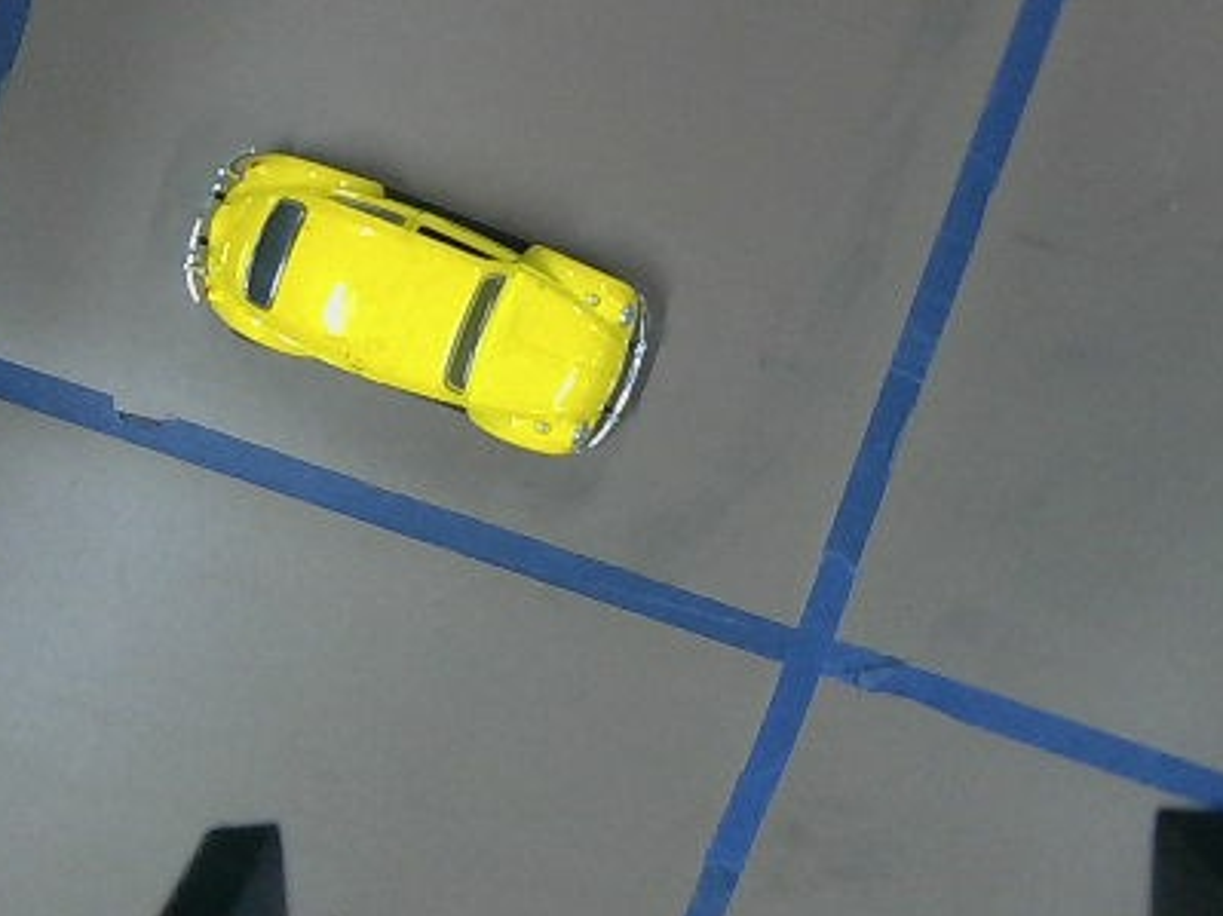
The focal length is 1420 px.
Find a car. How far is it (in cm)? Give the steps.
Location: (335, 271)
Endpoints: (200, 216), (636, 387)
Size in the image = √((636 − 200)² + (387 − 216)²) = 468 px
Real size ≈ 11.6 cm
Depth = focal length × real size ÷ size in the image = 1420 × 11.6 ÷ 468 = 35.2 cm
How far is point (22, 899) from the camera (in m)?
0.38
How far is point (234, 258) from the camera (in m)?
0.34
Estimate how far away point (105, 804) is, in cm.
37.5
